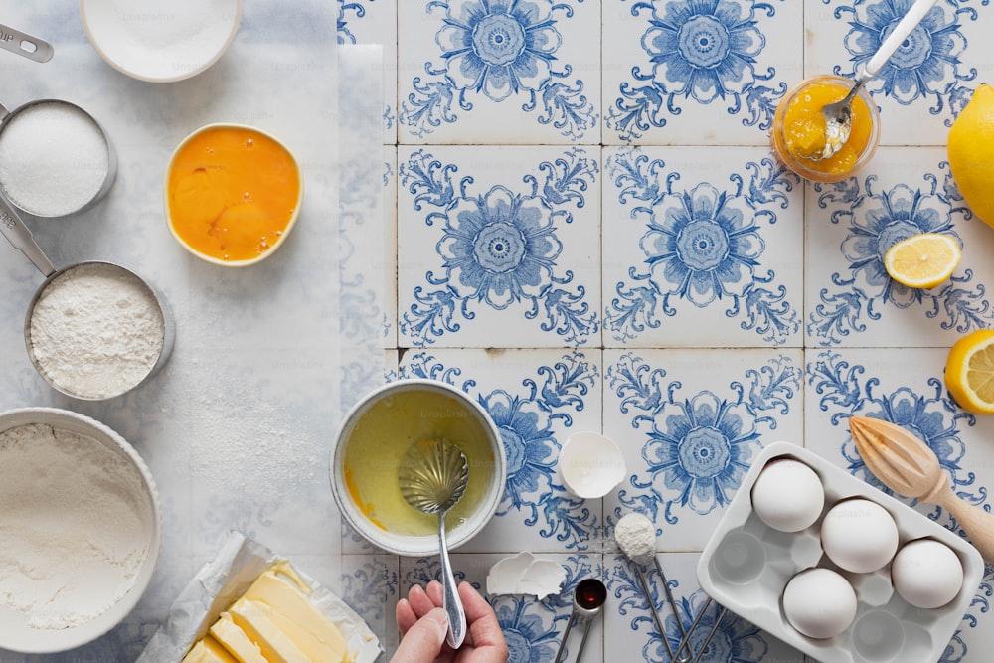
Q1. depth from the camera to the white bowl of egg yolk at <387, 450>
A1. Roughly 65.2 cm.

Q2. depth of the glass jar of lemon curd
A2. Roughly 65.4 cm.

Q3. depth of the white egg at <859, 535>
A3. Roughly 61.0 cm.

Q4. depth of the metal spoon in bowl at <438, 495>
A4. Roughly 64.1 cm.

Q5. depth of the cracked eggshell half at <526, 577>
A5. Roughly 66.6 cm.

